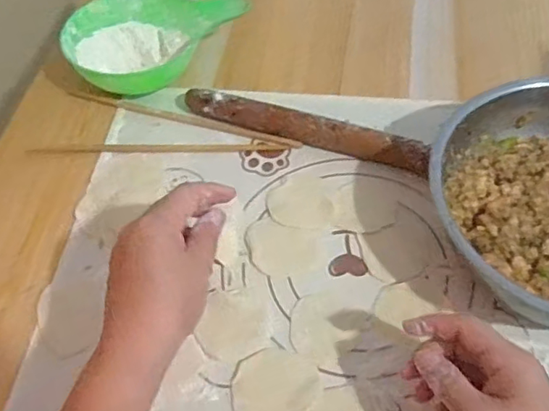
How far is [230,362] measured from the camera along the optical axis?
0.45 metres

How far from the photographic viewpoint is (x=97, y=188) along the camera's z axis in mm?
550

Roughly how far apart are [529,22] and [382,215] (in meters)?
0.34

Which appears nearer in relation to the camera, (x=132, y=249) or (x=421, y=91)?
(x=132, y=249)

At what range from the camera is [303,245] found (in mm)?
504

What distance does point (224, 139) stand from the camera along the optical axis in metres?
0.58

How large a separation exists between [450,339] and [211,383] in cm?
18.6

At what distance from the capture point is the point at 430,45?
647 millimetres

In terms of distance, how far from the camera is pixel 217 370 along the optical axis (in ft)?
1.45

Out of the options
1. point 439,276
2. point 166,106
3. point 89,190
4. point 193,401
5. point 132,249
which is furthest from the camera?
point 166,106

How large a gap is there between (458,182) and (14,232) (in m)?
0.41

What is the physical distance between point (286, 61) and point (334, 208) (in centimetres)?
20.6

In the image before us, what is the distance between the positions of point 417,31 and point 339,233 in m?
0.30

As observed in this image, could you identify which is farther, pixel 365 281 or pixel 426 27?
pixel 426 27

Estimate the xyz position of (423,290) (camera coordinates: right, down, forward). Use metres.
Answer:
(0.126, 0.072, 0.474)

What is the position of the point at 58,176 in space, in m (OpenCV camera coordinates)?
(-0.219, -0.030, 0.568)

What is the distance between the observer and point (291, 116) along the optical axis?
55.6 cm

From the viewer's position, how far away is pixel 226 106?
1.890 feet

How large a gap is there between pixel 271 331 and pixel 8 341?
22.6 centimetres

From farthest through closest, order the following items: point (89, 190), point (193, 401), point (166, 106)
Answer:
point (166, 106) > point (89, 190) > point (193, 401)

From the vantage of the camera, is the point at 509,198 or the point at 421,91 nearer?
the point at 509,198

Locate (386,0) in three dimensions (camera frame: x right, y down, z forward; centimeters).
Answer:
(13.8, -25.3, 69.1)

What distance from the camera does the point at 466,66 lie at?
2.050ft
